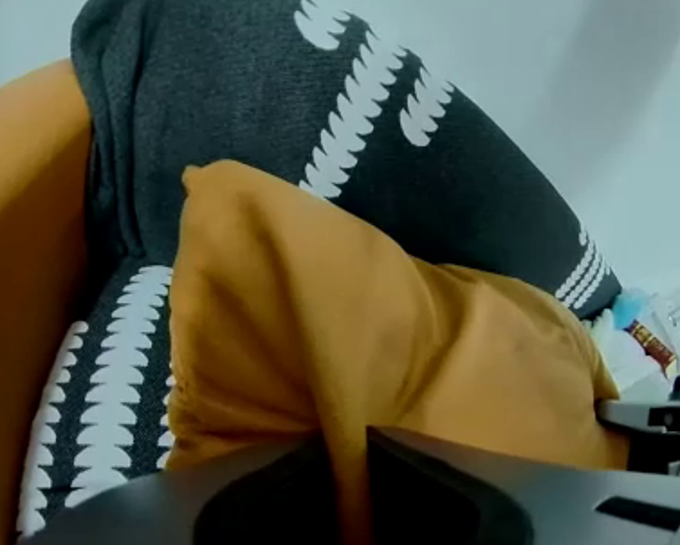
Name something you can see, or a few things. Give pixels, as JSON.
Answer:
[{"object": "pillow", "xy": [363, 325]}]

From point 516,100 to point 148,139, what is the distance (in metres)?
0.42

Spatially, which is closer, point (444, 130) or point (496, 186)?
point (444, 130)

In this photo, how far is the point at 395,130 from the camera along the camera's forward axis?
0.843 ft

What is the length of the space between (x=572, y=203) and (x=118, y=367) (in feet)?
2.32

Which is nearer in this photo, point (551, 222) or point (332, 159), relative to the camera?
point (332, 159)

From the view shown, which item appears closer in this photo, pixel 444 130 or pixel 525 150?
pixel 444 130

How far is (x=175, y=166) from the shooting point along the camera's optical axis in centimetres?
22.0

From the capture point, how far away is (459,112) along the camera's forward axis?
264 millimetres

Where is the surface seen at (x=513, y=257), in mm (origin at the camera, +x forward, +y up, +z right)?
(397, 29, 280)

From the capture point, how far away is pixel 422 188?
29.7 cm

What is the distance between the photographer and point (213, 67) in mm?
188

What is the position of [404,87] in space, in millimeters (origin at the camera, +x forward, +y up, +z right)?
(237, 182, 62)

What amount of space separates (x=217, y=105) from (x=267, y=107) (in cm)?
4.3

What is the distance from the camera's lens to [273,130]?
22.9 cm

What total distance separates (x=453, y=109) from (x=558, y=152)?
0.797 feet

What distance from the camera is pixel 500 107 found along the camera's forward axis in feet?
0.99

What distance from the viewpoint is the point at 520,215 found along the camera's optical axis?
35.6 centimetres
